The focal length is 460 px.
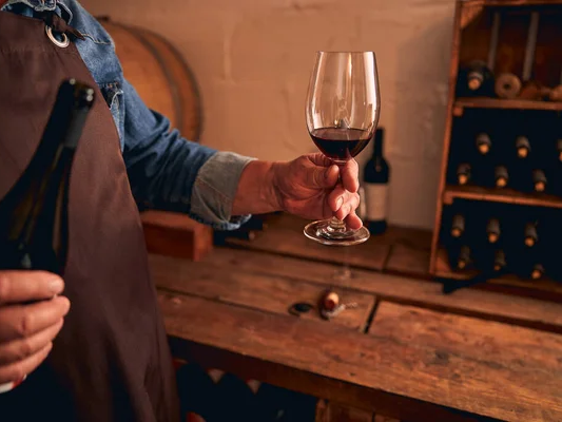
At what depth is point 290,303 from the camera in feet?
4.19

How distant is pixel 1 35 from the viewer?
619 millimetres

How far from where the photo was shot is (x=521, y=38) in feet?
5.01

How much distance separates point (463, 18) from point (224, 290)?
99cm

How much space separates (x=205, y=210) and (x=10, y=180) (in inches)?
18.5

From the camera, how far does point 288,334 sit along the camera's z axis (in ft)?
3.70

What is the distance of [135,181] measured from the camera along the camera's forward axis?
1.05 meters

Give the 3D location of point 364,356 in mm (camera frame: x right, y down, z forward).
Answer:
(188, 328, 1055)

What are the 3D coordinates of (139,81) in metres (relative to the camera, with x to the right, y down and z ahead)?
(-0.47, -0.43, 1.54)

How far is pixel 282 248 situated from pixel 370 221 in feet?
1.17

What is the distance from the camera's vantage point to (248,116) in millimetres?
1973

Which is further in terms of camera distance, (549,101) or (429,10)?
(429,10)

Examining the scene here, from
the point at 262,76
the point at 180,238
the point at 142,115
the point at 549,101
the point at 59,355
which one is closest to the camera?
the point at 59,355

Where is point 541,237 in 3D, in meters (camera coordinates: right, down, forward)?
(0.81, 0.08, 1.46)

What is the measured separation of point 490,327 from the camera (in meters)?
1.19

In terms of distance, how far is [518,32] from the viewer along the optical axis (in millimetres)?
1525

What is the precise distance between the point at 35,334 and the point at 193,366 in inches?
43.4

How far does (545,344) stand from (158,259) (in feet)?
3.73

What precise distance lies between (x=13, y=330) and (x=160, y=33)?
6.04 ft

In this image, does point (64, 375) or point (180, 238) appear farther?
point (180, 238)

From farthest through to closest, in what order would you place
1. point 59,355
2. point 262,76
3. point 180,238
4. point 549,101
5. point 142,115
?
point 262,76
point 180,238
point 549,101
point 142,115
point 59,355

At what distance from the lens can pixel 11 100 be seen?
0.62 m

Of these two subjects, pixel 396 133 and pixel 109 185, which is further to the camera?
pixel 396 133
